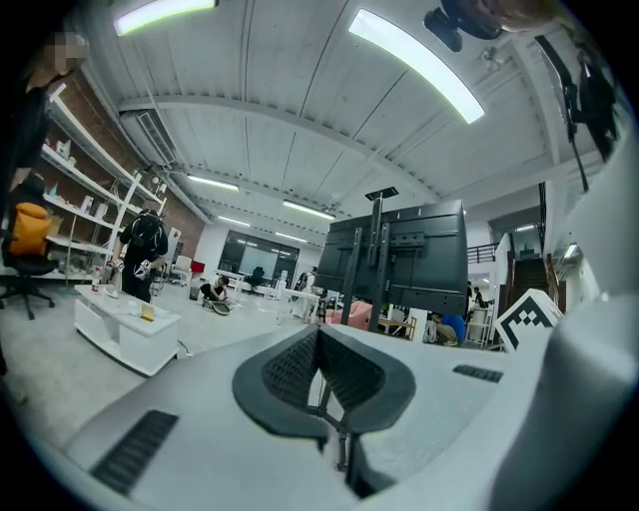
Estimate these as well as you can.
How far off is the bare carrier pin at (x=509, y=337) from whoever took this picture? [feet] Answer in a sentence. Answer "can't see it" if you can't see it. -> can't see it
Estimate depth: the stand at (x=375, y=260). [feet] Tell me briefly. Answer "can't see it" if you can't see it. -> Depth: 3.3 feet.
